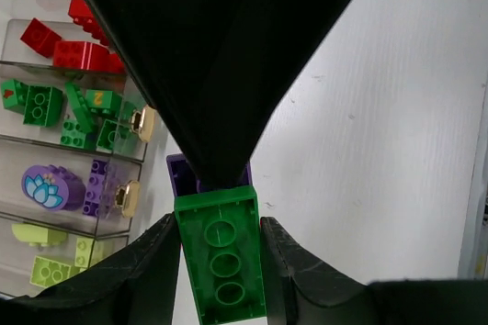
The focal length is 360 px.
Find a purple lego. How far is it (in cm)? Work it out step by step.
Pixel: (53, 187)
Endpoints: (53, 165), (53, 210)
Span in the image = 210 - 165 = 45 px
Real span: about 5.0 cm
Depth = focal length * real span / span in the image = 360 * 5.0 / 45 = 40.0 cm
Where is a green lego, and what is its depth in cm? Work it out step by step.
Pixel: (43, 98)
Endpoints: (41, 126), (46, 86)
Span in the image = sqrt((46 - 41)^2 + (126 - 86)^2) = 40 px
Real span: about 4.6 cm
Depth = focal length * real span / span in the image = 360 * 4.6 / 40 = 41.4 cm
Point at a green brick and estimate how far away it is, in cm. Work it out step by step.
Pixel: (13, 91)
Endpoints: (11, 110), (15, 79)
Span in the image = sqrt((15 - 11)^2 + (110 - 79)^2) = 31 px
Real span: about 3.7 cm
Depth = focal length * real span / span in the image = 360 * 3.7 / 31 = 43.0 cm
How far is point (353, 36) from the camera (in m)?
0.362
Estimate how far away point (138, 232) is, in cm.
39.8
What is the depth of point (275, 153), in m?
0.371
